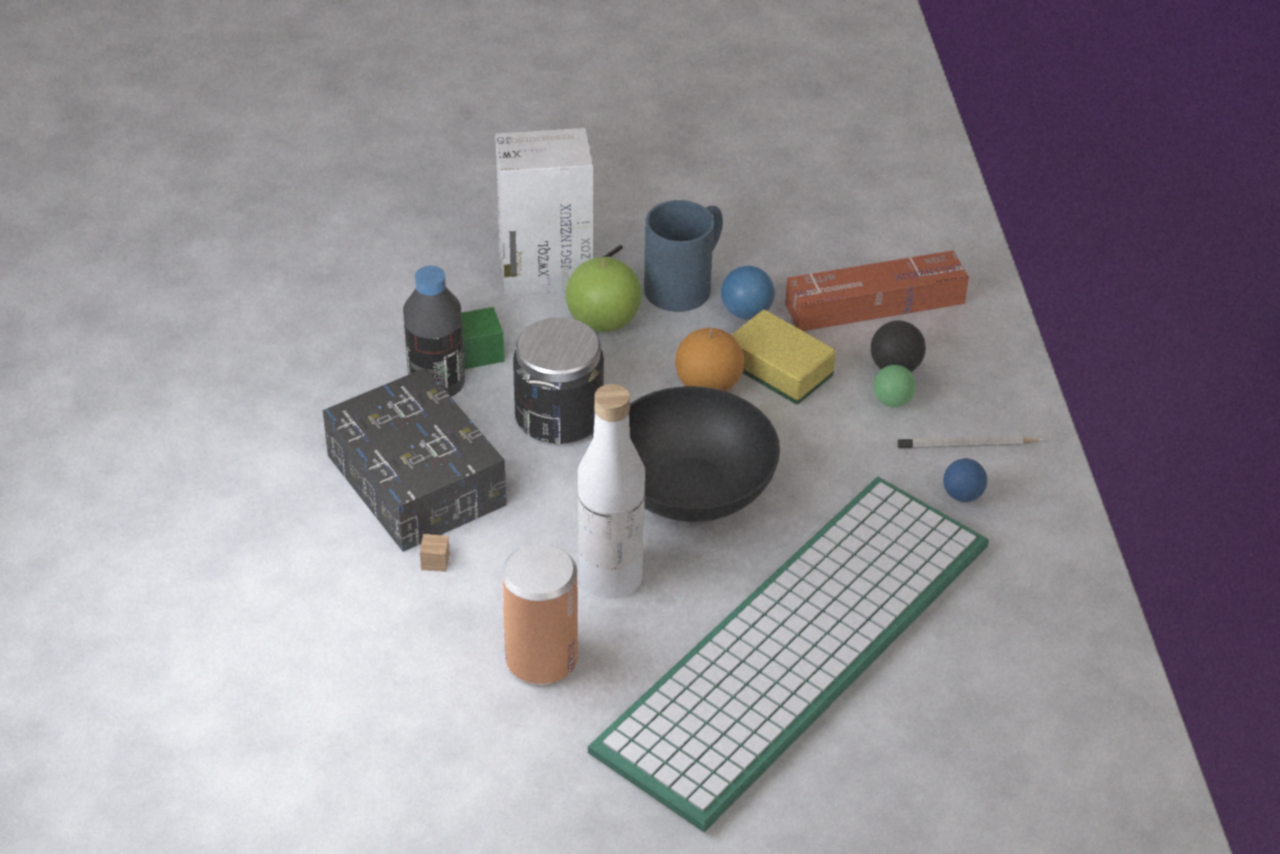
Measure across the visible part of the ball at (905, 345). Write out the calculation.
Real size: about 5.5 cm
Edge pixels: (871, 343), (925, 347)
Size in the image = sqrt((925 - 871)^2 + (347 - 343)^2) = 54 px
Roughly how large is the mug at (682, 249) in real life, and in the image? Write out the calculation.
Real size: about 11.7 cm
Edge pixels: (681, 311), (684, 200)
Size in the image = sqrt((684 - 681)^2 + (311 - 200)^2) = 111 px
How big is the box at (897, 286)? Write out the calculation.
Real size: about 19.5 cm
Edge pixels: (785, 305), (967, 275)
Size in the image = sqrt((967 - 785)^2 + (305 - 275)^2) = 184 px
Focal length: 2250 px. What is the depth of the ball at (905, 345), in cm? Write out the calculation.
Depth = focal length * real size / size in the image = 2250 * 5.5 / 54 = 229.2 cm
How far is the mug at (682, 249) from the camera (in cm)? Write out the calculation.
Depth = focal length * real size / size in the image = 2250 * 11.7 / 111 = 237.2 cm
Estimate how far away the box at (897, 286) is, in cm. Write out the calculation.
Depth = focal length * real size / size in the image = 2250 * 19.5 / 184 = 238.5 cm
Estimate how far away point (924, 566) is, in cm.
210.5
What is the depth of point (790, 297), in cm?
236.9
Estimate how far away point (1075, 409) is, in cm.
327.7
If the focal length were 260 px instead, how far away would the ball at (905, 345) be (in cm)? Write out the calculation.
Depth = focal length * real size / size in the image = 260 * 5.5 / 54 = 26.5 cm
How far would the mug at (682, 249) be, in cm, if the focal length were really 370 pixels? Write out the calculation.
Depth = focal length * real size / size in the image = 370 * 11.7 / 111 = 39.0 cm
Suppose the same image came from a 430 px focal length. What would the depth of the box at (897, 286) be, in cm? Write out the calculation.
Depth = focal length * real size / size in the image = 430 * 19.5 / 184 = 45.6 cm
